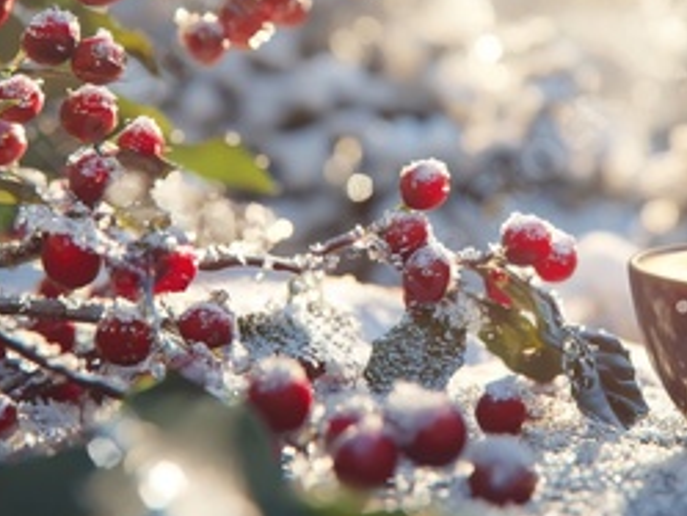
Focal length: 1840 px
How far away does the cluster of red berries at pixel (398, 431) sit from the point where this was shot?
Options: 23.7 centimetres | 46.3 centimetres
46.3 centimetres
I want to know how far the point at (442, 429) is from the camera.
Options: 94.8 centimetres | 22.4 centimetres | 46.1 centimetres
46.1 centimetres
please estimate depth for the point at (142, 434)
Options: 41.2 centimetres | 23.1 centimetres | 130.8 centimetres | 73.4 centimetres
41.2 centimetres
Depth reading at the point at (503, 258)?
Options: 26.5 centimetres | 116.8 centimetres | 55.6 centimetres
55.6 centimetres
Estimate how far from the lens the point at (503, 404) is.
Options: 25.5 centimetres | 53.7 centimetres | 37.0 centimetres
53.7 centimetres
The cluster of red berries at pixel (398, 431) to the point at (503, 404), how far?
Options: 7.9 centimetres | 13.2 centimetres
7.9 centimetres
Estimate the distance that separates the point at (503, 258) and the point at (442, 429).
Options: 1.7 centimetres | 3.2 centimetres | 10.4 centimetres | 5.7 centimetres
10.4 centimetres
